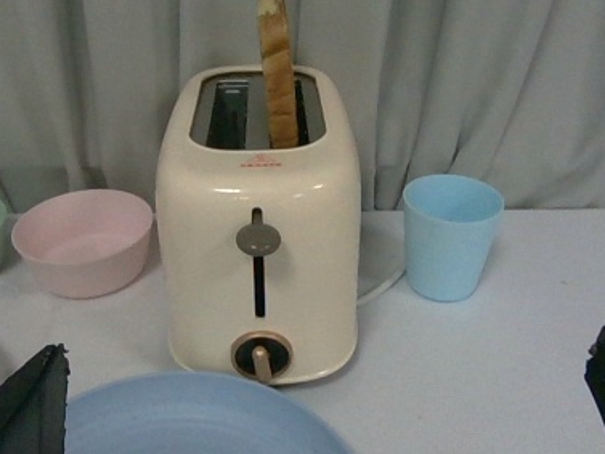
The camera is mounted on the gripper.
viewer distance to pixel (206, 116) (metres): 0.44
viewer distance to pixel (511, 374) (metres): 0.46
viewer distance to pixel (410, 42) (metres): 0.53
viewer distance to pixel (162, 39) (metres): 0.51
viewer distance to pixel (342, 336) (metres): 0.42
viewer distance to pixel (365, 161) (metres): 0.58
